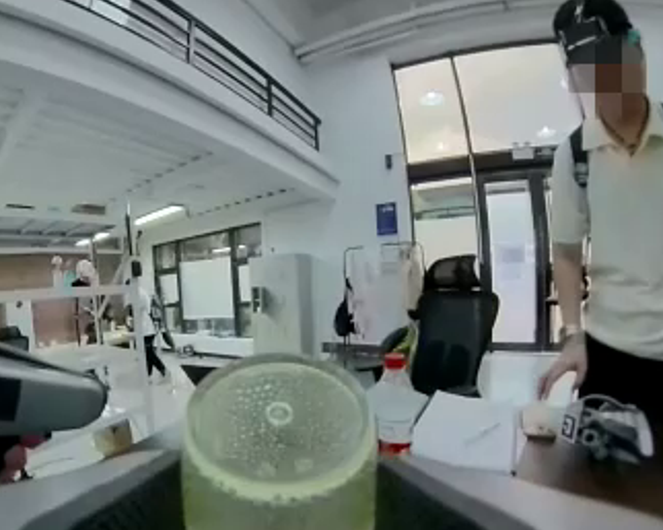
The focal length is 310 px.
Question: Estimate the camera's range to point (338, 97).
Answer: Around 438.5 centimeters.

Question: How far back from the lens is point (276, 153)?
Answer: Around 308.8 centimeters.

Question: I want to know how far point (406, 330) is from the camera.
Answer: Around 358.8 centimeters.

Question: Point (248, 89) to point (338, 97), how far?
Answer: Around 172.4 centimeters.

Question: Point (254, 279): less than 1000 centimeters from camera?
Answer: Yes.

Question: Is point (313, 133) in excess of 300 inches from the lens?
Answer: No.

